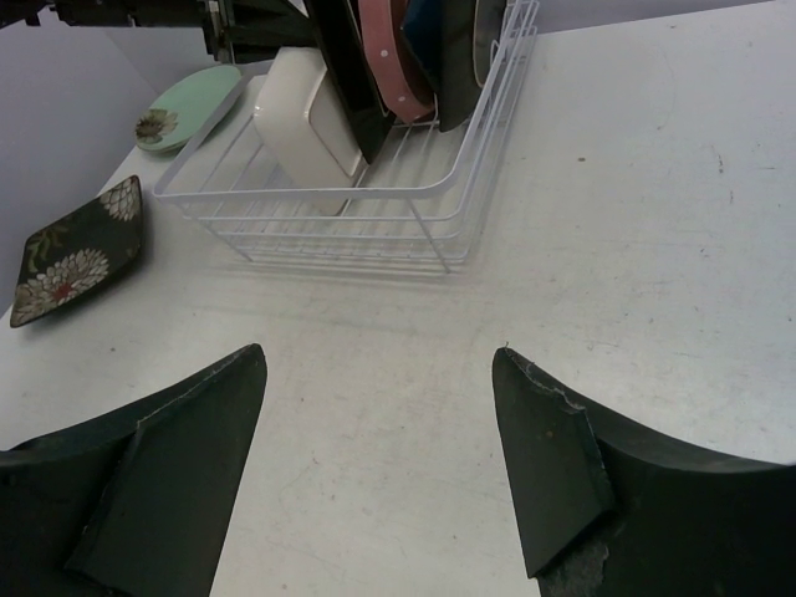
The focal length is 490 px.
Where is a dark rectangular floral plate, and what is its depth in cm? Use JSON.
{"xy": [72, 258], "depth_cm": 65.7}
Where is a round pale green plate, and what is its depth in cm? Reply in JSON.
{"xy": [183, 108], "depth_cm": 79.1}
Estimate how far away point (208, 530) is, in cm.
10.5
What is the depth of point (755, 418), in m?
0.295
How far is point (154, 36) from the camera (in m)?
0.784
